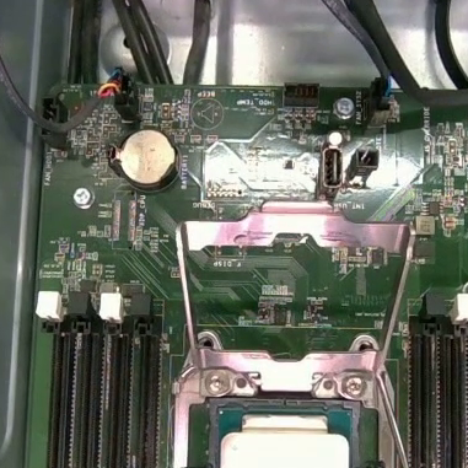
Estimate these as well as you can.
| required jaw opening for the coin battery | 2 cm. |
